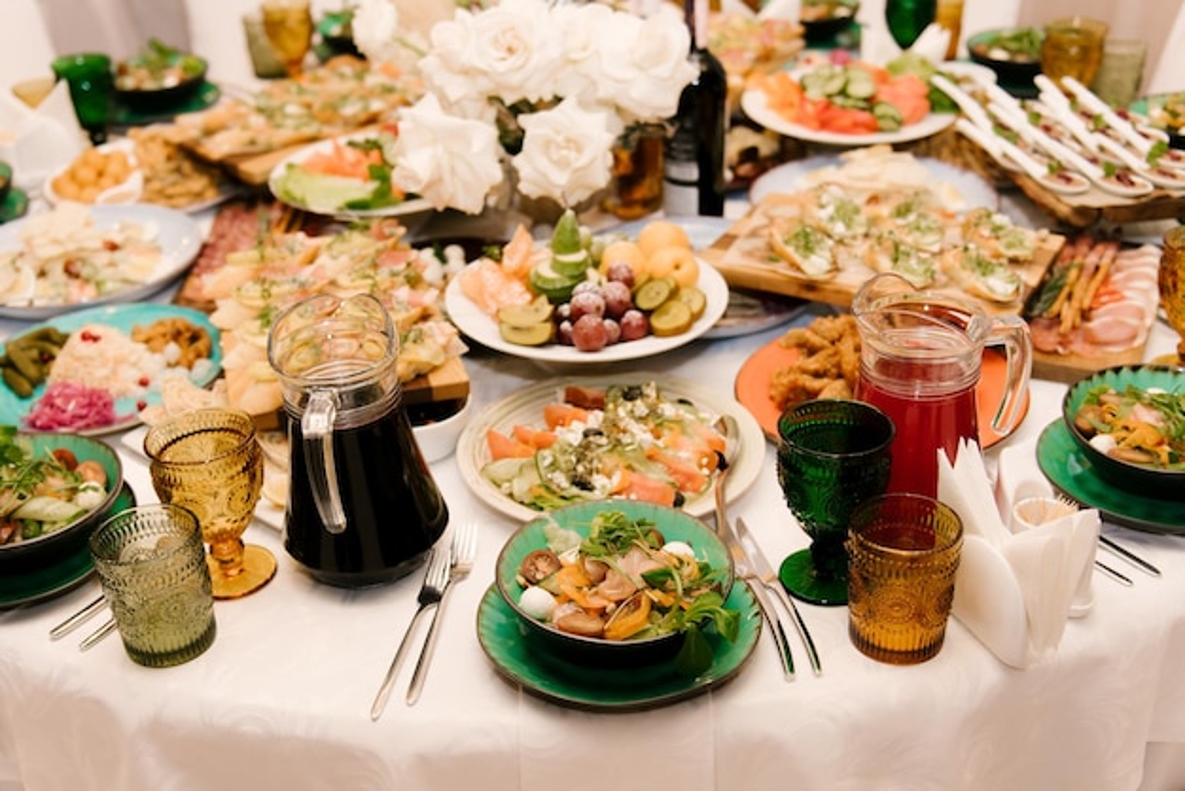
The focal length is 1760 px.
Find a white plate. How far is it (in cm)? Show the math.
Position in the image: (551, 388)
Endpoints: (460, 438), (760, 434)
Size in pixels = √((760 - 460)² + (438 - 434)²) = 300 px
Physical size ≈ 26.4 cm
Distance from the camera = focal length · physical size / size in pixels = 1760 · 26.4 / 300 = 154.9 cm
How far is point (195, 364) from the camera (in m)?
1.719
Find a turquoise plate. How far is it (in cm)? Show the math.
Position in the image: (606, 680)
Endpoints: (489, 657), (742, 665)
Size in pixels = √((742 - 489)² + (665 - 657)²) = 253 px
Physical size ≈ 18.5 cm
Distance from the camera = focal length · physical size / size in pixels = 1760 · 18.5 / 253 = 128.7 cm
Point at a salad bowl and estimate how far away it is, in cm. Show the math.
Position in the image: (582, 530)
Endpoints: (498, 593), (731, 559)
Size in pixels = √((731 - 498)² + (593 - 559)²) = 235 px
Physical size ≈ 17.9 cm
Distance from the camera = focal length · physical size / size in pixels = 1760 · 17.9 / 235 = 134.1 cm
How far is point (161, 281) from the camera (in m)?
1.942
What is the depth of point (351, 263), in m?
1.764
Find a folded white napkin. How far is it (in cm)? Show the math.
Position in the image: (1017, 561)
Endpoints: (977, 445), (1045, 655)
Size in pixels = √((1045 - 977)² + (655 - 445)²) = 221 px
Physical size ≈ 16.2 cm
Distance from the camera = focal length · physical size / size in pixels = 1760 · 16.2 / 221 = 129.0 cm
